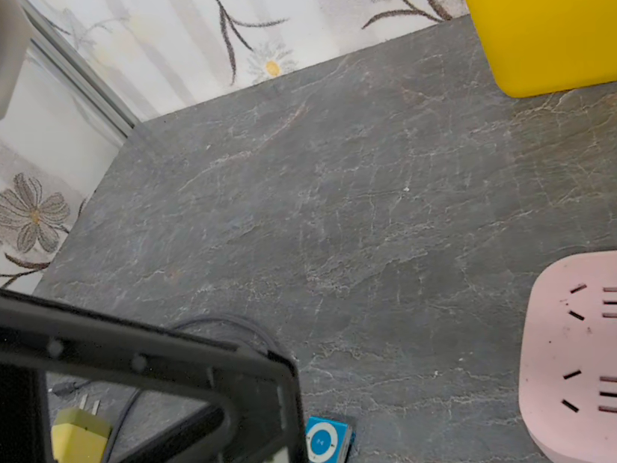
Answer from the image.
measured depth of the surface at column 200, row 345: 10 centimeters
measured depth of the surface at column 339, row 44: 61 centimeters
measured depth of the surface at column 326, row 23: 59 centimeters
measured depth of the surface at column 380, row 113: 46 centimeters
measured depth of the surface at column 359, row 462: 28 centimeters
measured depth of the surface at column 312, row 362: 34 centimeters
